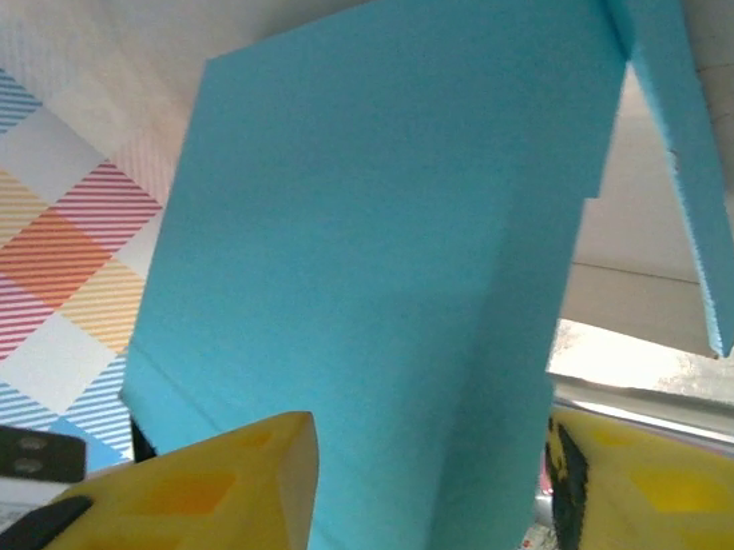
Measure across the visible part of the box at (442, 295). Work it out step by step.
Real size ≈ 14.4 cm
Edges: (339, 14), (527, 527)
Apparent size = √((527 - 339)² + (527 - 14)²) = 546 px
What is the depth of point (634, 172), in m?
0.18
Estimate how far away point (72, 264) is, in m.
0.62
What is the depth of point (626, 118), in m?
0.17
